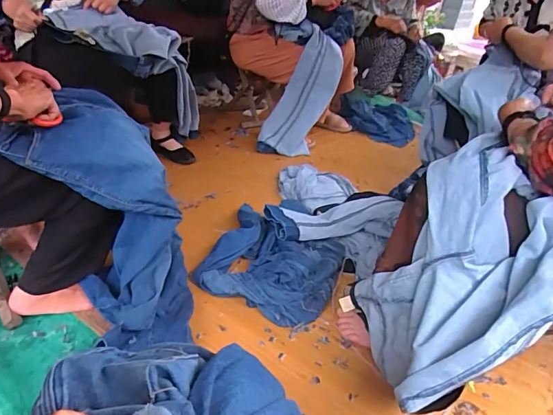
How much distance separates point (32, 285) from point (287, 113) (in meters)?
1.242

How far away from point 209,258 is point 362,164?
109.7cm

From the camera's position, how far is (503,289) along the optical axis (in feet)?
2.244

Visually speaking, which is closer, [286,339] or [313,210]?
[286,339]

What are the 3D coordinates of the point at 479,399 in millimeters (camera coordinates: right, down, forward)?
(394, 375, 873)

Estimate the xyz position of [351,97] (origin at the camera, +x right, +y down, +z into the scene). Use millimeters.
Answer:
(396, -586, 2327)

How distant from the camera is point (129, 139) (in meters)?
0.799

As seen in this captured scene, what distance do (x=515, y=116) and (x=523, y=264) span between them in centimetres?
29.0

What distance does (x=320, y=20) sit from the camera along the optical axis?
1769 mm

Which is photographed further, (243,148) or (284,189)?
(243,148)

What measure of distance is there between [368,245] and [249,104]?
1248 mm

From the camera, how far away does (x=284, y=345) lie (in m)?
0.923

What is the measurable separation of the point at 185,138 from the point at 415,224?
111.9 cm

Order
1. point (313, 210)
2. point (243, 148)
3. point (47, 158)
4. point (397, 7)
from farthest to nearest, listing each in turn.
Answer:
point (397, 7), point (243, 148), point (313, 210), point (47, 158)

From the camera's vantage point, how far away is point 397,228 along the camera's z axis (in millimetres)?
784

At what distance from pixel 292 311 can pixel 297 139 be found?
3.206 feet

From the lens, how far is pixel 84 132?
0.747m

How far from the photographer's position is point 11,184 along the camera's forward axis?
67.8 cm

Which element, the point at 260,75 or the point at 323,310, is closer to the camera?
the point at 323,310

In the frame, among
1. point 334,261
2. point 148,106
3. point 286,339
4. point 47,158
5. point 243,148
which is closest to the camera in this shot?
point 47,158

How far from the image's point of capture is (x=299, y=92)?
1790 millimetres

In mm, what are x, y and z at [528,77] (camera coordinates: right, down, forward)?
(800, -416, 1438)

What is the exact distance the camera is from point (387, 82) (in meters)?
2.297
